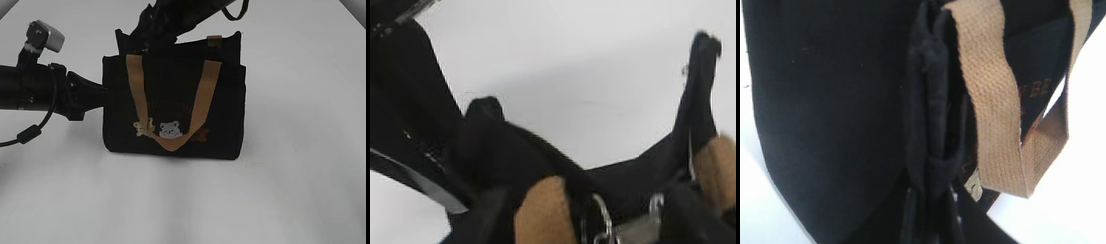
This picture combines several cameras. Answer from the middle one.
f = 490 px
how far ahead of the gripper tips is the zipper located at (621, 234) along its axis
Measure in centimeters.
Around 2.3 cm forward.

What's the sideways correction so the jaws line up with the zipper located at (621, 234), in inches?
I'd say 0.4 in right.

